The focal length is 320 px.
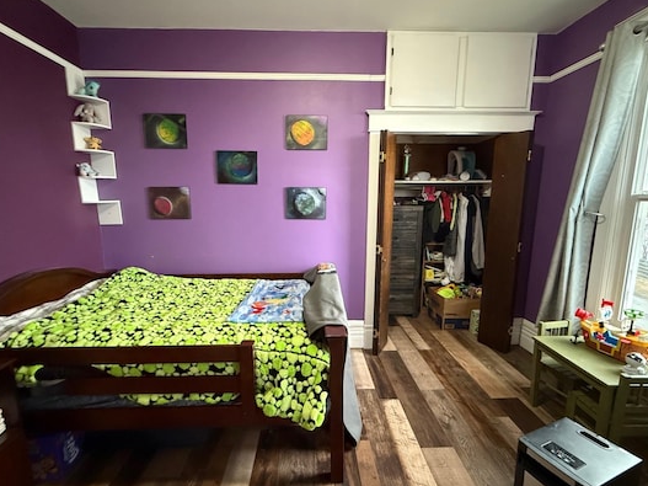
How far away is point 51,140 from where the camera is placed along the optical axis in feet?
7.14

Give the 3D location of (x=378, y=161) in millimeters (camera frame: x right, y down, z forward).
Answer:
(451, -677, 2678)

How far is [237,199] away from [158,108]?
95cm

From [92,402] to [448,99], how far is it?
309 cm

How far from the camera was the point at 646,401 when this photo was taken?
154 cm

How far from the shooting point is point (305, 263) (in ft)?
9.23

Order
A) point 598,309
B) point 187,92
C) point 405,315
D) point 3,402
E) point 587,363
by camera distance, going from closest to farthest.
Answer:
point 3,402
point 587,363
point 598,309
point 187,92
point 405,315

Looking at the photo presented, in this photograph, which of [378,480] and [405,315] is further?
[405,315]

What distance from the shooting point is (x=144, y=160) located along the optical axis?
262cm

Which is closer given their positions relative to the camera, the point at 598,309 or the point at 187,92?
the point at 598,309

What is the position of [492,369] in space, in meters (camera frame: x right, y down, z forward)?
(1.34, 1.01, 2.50)

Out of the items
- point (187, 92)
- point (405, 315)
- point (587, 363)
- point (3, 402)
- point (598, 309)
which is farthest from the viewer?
point (405, 315)

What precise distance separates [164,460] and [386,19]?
10.4 ft

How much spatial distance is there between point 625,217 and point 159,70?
3472 mm

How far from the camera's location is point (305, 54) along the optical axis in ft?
8.45

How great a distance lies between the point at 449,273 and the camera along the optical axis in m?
3.62

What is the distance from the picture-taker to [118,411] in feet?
4.67

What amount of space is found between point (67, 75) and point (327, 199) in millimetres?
2149

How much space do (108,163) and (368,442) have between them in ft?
9.19

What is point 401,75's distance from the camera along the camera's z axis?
8.56ft

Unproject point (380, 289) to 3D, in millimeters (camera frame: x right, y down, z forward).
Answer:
(489, 411, 2744)

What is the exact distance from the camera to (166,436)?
1705mm

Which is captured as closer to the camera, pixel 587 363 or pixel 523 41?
pixel 587 363
